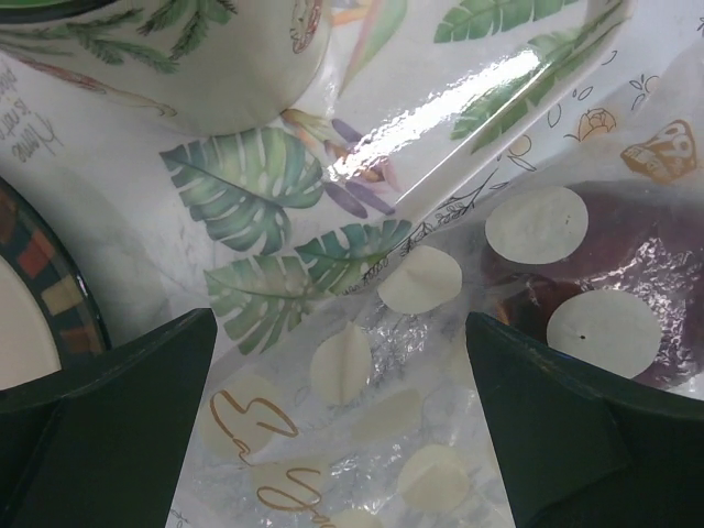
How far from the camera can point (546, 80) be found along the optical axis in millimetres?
179

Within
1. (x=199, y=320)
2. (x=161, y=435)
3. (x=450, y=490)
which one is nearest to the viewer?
(x=161, y=435)

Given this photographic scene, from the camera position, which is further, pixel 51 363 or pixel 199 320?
pixel 51 363

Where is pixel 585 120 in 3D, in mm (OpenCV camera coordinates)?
(104, -63, 183)

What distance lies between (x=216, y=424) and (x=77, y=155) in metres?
0.137

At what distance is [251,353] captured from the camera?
0.200 metres

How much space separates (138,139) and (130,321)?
0.269 ft

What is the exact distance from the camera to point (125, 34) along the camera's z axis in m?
0.084

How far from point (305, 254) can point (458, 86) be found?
0.096m

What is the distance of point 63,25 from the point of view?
3.05 inches

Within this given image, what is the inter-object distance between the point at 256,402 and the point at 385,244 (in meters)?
0.093

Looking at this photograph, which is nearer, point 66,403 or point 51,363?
point 66,403

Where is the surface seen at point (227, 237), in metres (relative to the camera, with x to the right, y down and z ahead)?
(-0.051, -0.014, 0.190)

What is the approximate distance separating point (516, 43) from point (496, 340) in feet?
0.423

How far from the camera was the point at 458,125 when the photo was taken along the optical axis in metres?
0.182

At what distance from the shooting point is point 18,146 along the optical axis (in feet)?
0.618

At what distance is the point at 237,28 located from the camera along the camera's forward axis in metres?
0.102

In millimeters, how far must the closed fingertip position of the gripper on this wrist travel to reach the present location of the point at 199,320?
46

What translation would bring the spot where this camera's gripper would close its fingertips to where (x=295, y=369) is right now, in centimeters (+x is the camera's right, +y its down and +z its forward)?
(-2.0, 2.7, 4.5)

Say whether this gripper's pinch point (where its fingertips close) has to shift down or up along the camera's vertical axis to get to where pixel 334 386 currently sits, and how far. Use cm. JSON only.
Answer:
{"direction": "down", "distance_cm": 3.4}

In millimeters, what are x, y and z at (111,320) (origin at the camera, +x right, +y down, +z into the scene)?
(-107, 24, 198)

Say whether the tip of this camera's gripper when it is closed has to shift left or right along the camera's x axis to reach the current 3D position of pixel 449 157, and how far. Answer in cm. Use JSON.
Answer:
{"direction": "right", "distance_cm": 4.7}

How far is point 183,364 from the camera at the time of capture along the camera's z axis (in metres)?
0.122

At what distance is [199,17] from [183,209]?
111 millimetres

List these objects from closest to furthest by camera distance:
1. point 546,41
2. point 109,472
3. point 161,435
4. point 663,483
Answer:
point 663,483 → point 109,472 → point 161,435 → point 546,41

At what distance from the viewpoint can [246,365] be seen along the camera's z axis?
7.96 inches

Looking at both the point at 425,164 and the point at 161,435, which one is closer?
the point at 161,435
